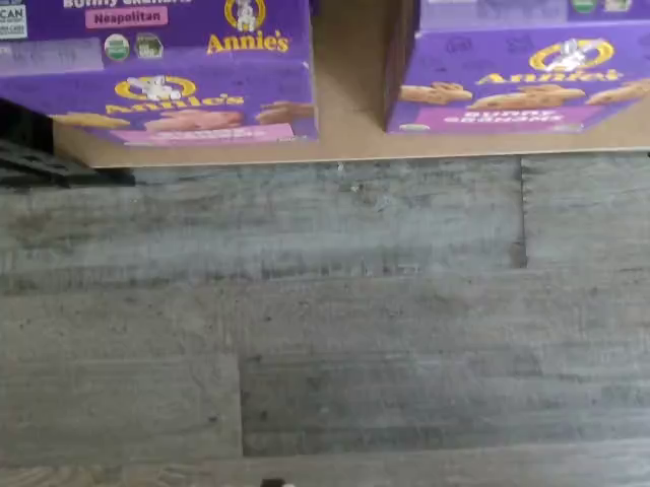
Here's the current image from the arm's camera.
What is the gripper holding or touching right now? The gripper isn't visibly holding or touching anything.
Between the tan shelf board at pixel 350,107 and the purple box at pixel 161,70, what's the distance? About 8.3 inches
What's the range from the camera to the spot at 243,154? About 17.3 inches
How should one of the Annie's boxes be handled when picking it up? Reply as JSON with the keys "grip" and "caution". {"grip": "hold it by two opposite sides", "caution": "squeeze gently so the cardboard doesn't crush"}
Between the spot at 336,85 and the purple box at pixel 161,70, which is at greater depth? The spot at 336,85
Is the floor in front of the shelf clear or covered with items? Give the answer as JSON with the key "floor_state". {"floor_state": "mostly clear"}
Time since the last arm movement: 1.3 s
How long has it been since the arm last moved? It has been 1.3 s since the arm last moved.
